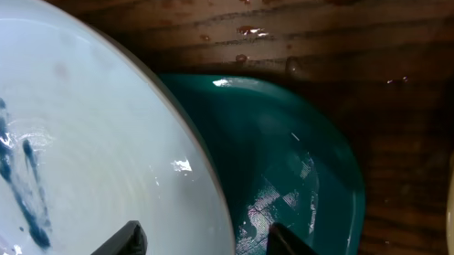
**my fingertips and the turquoise tray near x=282, y=156, less than 4 inches apart? Return a boolean.**
True

